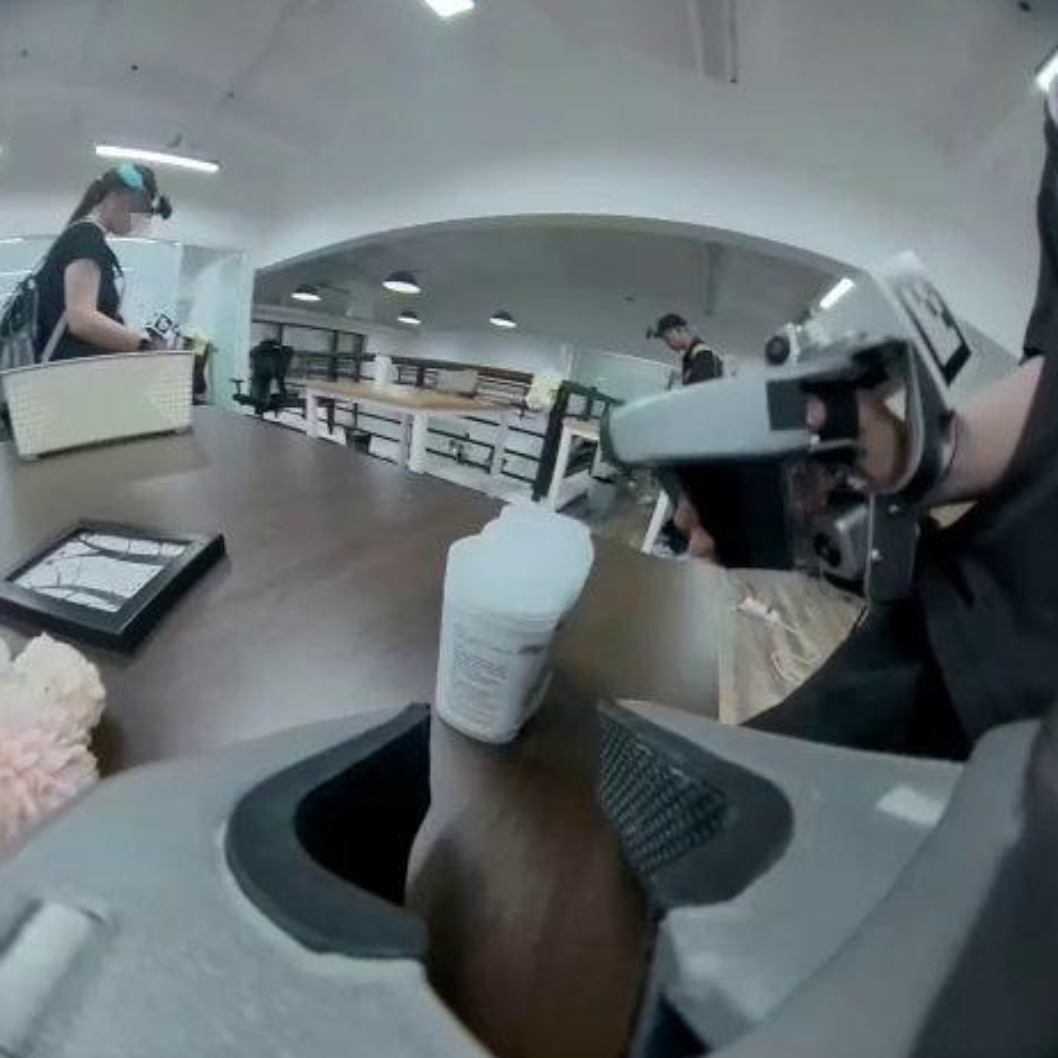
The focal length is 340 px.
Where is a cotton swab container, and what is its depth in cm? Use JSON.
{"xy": [500, 644], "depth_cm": 10.7}
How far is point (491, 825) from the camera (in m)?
0.10
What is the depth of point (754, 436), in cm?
10.9
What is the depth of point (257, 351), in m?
2.95
